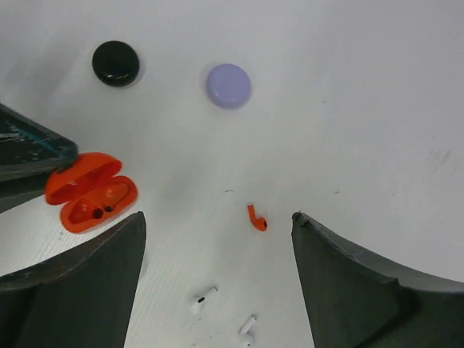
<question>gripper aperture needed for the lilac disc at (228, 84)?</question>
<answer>0.048 m.</answer>
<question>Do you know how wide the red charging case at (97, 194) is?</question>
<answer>0.040 m.</answer>
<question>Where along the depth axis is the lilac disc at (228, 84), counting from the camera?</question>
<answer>0.337 m.</answer>
